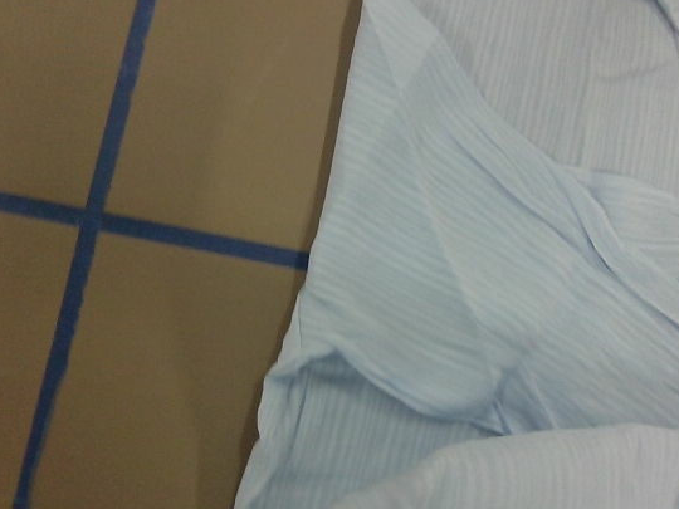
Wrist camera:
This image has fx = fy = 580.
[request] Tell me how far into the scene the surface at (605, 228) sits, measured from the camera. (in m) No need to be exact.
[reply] approximately 0.34 m
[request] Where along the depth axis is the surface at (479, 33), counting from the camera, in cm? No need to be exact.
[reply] approximately 35 cm
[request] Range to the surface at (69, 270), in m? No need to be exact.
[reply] approximately 0.30 m
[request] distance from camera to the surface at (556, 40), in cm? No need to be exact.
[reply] approximately 35 cm
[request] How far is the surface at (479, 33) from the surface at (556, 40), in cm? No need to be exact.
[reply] approximately 5 cm
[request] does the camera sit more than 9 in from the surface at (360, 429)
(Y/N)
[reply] Y
